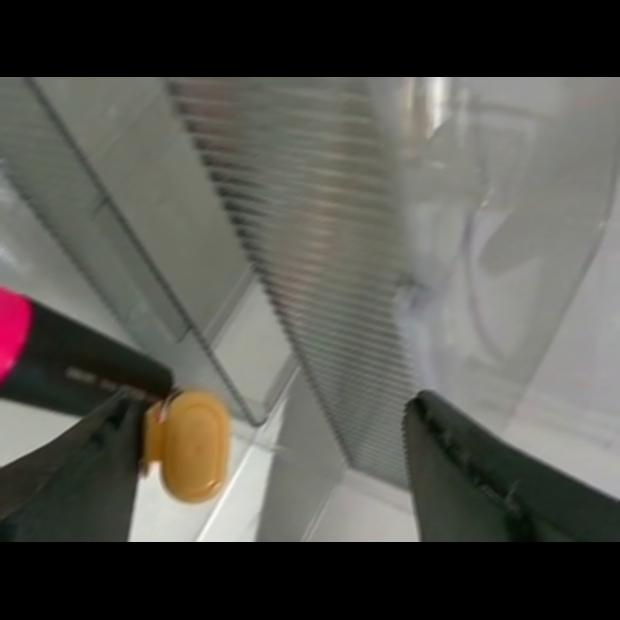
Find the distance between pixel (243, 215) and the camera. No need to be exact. 6 inches.
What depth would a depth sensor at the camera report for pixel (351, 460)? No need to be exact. 11 inches.
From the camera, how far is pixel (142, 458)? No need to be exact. 5 inches.
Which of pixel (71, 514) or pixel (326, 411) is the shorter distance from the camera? Pixel (71, 514).
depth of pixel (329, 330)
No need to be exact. 7 inches.
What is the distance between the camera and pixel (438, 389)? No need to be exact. 7 inches.
